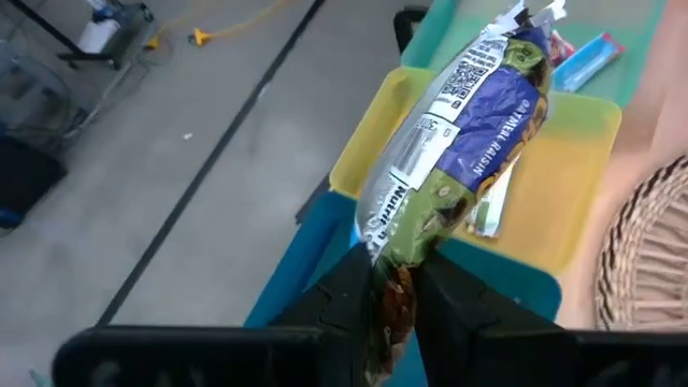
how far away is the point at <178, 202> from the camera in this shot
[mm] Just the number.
1778
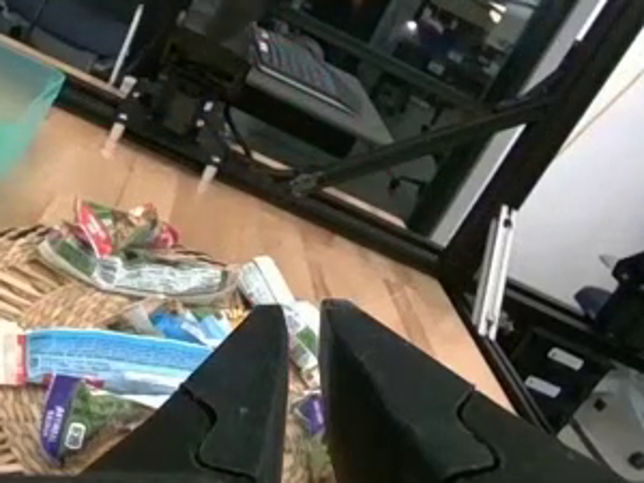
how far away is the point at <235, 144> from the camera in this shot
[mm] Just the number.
778
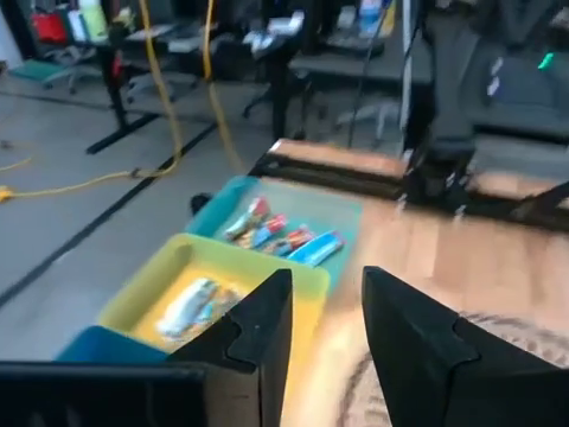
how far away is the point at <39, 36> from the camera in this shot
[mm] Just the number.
2344
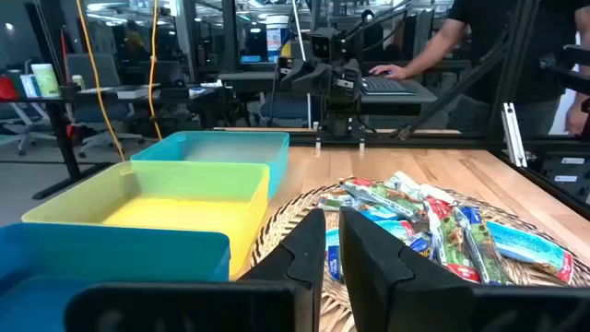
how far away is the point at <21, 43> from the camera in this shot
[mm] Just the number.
2505
